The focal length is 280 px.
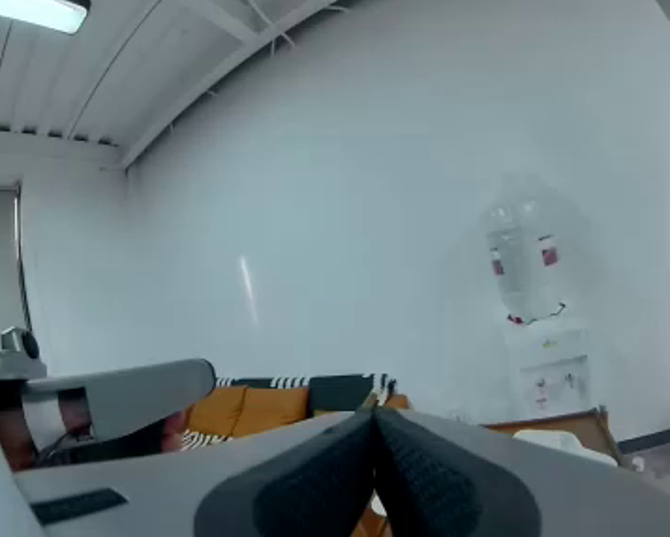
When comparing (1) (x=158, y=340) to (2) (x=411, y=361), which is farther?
(1) (x=158, y=340)

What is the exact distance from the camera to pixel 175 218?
2.179 m

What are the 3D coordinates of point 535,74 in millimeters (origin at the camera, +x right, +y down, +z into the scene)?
(871, -888, 927)

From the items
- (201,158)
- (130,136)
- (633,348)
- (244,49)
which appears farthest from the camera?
(130,136)

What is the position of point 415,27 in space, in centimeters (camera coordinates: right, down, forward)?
(38.2, -127.3, 117.8)

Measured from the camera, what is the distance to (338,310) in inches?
58.94

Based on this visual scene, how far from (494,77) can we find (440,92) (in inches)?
10.46

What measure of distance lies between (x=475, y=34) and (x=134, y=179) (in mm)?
3084

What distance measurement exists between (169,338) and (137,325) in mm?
521

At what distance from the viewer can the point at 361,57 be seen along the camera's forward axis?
1341mm

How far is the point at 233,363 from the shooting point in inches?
76.36

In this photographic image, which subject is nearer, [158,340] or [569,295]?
[569,295]

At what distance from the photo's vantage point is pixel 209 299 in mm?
2010

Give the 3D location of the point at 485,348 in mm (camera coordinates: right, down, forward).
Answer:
(670, 365, 1138)

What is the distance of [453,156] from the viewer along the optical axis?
115.3 cm

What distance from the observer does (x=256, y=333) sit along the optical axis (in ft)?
5.925

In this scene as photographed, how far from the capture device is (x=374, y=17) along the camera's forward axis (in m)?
1.285

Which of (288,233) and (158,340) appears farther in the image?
(158,340)

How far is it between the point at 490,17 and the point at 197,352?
286.8 cm

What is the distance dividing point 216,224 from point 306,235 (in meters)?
0.772

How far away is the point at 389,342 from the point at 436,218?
64.9 centimetres

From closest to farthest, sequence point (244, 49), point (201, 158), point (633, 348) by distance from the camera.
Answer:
1. point (633, 348)
2. point (244, 49)
3. point (201, 158)

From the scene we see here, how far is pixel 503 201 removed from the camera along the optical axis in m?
0.892
